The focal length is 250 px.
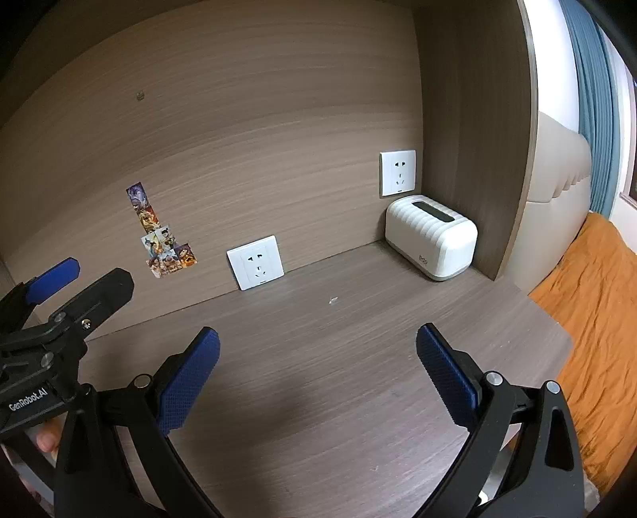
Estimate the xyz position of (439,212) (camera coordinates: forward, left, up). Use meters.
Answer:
(0.388, -0.215, 0.086)

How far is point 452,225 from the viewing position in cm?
35.0

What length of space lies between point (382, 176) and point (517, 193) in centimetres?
24.5

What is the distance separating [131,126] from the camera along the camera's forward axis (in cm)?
22.1

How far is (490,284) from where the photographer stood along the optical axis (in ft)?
1.174

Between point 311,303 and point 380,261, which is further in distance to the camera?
point 380,261

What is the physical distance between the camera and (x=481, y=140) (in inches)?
11.46

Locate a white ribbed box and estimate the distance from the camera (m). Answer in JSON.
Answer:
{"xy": [432, 237], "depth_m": 0.354}

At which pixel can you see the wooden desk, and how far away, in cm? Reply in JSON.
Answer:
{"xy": [339, 379], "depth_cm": 27.7}

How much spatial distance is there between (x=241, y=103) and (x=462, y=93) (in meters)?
0.348

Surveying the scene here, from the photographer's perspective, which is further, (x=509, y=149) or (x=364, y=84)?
(x=364, y=84)

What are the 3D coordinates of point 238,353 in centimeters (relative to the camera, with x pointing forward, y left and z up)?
(32.1, 11.2, -13.1)

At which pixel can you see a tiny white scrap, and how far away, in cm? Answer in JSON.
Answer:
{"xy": [333, 300], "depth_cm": 38.6}

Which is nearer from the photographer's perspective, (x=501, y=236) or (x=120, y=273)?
(x=120, y=273)

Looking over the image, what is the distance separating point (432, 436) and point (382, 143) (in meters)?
0.444

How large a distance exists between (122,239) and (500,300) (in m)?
0.626

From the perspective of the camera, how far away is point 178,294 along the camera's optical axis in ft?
1.274

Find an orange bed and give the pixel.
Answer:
(597, 311)

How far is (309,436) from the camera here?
0.220 meters

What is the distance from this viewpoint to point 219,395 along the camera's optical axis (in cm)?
26.8

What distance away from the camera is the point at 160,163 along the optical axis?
269 mm
